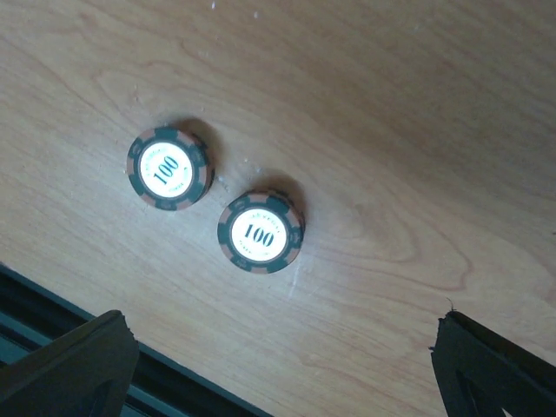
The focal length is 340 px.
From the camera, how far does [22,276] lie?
0.678 ft

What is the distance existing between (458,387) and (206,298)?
0.463 feet

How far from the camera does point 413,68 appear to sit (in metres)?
0.146

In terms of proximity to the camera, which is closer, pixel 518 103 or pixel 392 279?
pixel 518 103

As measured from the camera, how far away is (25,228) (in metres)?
0.196

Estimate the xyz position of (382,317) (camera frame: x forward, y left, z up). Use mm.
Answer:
(182, -56, -59)

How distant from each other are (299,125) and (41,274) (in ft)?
0.584

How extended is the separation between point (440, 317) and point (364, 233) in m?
0.062

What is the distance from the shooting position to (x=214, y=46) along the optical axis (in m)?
0.154

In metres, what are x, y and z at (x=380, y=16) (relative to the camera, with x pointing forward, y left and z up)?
(0.142, -0.043, 0.081)

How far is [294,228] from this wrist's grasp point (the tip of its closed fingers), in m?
0.066

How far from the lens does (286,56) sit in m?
0.152

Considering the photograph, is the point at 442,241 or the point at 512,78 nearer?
the point at 512,78

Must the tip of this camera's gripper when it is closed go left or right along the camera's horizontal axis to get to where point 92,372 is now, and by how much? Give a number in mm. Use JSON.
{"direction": "left", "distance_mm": 43}

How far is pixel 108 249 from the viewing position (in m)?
0.193

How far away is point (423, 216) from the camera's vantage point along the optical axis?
0.538 feet

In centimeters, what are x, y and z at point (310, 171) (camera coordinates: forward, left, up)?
(16.5, -1.5, 1.8)

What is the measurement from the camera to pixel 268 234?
159 millimetres

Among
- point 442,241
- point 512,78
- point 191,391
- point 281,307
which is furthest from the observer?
point 191,391

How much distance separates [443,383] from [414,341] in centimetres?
10.5

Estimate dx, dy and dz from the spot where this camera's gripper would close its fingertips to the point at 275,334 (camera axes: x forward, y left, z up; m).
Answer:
(0.099, 0.003, -0.039)

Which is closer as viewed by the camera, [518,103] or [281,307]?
[518,103]

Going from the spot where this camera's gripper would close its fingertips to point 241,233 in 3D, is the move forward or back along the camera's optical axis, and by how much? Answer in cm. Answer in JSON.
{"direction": "forward", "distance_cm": 6.6}

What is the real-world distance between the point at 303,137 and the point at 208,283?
0.096m

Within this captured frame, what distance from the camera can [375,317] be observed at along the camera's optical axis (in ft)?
0.600

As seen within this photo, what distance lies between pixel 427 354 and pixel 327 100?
14.6 cm

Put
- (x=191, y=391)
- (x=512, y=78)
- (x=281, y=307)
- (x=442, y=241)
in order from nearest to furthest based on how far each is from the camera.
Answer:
(x=512, y=78) < (x=442, y=241) < (x=281, y=307) < (x=191, y=391)
